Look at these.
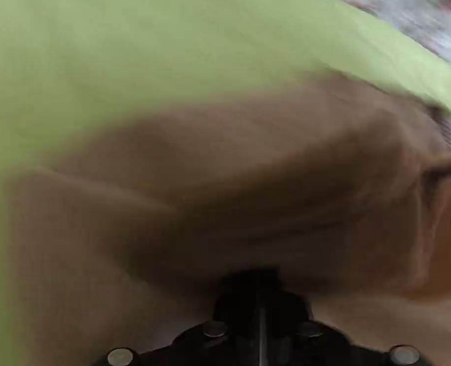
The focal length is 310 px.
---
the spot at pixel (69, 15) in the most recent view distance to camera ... 6.0 inches
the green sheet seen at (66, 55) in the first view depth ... 5.6 inches
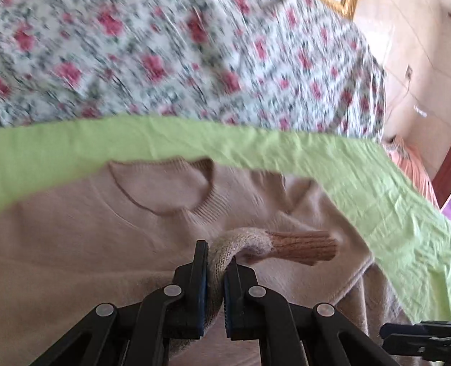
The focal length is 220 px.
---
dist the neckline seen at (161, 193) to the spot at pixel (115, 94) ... 8.2 inches
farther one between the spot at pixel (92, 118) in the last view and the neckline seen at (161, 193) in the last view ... The spot at pixel (92, 118) in the last view
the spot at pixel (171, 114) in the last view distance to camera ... 15.5 inches
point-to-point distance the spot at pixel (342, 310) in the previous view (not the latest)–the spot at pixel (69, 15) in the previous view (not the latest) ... 8.7 inches
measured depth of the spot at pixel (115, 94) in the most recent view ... 12.6 inches
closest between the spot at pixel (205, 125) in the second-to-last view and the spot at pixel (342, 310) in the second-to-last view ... The spot at pixel (342, 310) in the second-to-last view
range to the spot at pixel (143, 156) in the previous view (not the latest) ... 5.2 inches
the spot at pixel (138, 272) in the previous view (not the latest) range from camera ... 4.3 inches
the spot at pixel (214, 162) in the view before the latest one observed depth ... 5.4 inches
